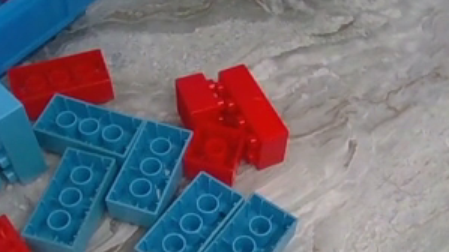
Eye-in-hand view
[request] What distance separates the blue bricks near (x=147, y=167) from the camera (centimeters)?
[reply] Approximately 36.2 cm.
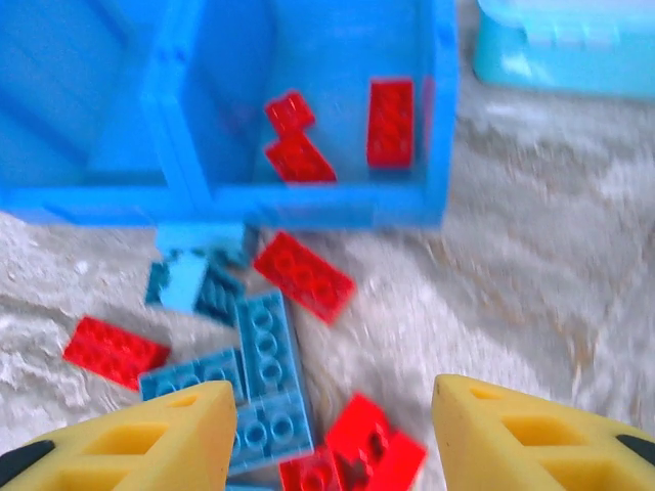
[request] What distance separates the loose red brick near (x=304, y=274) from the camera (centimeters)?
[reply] Approximately 26.0 cm.
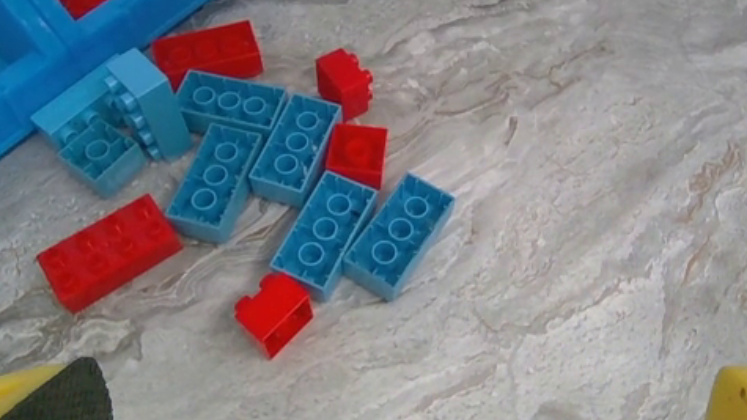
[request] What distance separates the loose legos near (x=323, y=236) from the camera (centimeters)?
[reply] Approximately 32.9 cm.
